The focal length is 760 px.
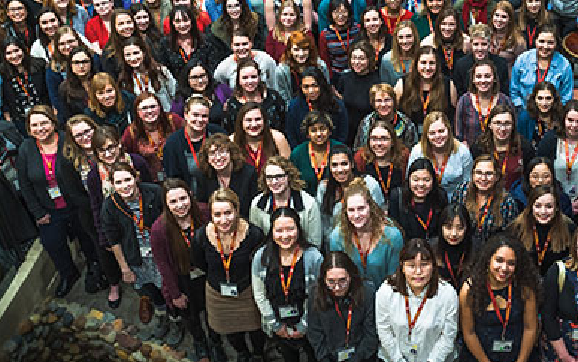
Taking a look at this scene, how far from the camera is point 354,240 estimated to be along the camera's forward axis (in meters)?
4.58

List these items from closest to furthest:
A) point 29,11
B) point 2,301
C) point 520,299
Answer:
1. point 520,299
2. point 2,301
3. point 29,11

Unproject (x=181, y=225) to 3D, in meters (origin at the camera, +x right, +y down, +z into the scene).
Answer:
(-0.64, 0.26, 4.87)

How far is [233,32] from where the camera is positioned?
20.9 ft

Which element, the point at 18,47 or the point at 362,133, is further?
the point at 18,47

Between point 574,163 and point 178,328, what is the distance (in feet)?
10.4

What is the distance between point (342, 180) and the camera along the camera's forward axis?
476 cm

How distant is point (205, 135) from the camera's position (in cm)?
537

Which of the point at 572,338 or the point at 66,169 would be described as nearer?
the point at 572,338

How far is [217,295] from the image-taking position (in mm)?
4874

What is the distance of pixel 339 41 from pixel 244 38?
39.6 inches

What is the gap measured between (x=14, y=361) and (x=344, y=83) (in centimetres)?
321

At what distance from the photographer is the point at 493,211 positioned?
4.62 m

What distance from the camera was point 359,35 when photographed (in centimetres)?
651

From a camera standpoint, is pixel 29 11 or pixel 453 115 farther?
pixel 29 11

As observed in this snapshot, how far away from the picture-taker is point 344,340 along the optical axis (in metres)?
4.49

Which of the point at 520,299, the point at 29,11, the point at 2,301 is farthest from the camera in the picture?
the point at 29,11

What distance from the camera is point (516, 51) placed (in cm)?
599

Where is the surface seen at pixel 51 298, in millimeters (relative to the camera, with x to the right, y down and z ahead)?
(-1849, 911, 6546)

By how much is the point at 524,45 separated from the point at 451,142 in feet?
5.39

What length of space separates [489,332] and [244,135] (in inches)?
83.1

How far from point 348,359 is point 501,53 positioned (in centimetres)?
283

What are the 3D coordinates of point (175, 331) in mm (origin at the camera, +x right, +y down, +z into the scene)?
(-825, 1113, 6067)
